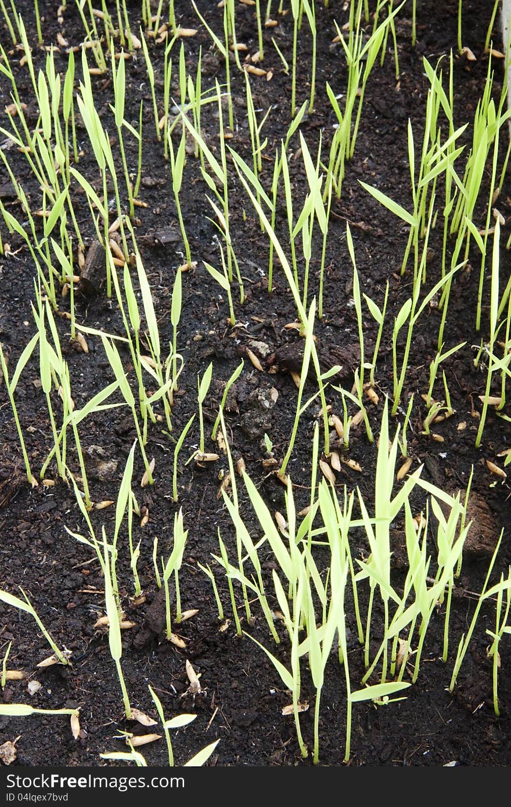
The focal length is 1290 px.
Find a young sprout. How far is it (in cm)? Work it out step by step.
Position in the image: (113, 622)
Edges: (103, 527), (128, 717)
Apparent span = √((128 − 103)² + (717 − 527)²) = 192 px
Physical span ≈ 6.4 cm
Depth = focal length × physical span / apparent span = 1290 × 6.4 / 192 = 43.0 cm
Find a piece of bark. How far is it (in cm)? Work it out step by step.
Position in the image: (93, 270)
Edges: (89, 296), (99, 241)
Apparent span = √((99 − 89)² + (296 − 241)²) = 56 px
Physical span ≈ 2.5 cm
Depth = focal length × physical span / apparent span = 1290 × 2.5 / 56 = 57.6 cm
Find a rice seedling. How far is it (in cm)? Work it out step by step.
Position in the image: (492, 325)
Edges: (477, 446), (498, 220)
Apparent span = √((498 − 477)² + (446 − 220)²) = 227 px
Physical span ≈ 8.6 cm
Depth = focal length × physical span / apparent span = 1290 × 8.6 / 227 = 48.9 cm
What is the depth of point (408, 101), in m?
0.638
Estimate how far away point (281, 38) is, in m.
0.665
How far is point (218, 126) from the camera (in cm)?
63.2
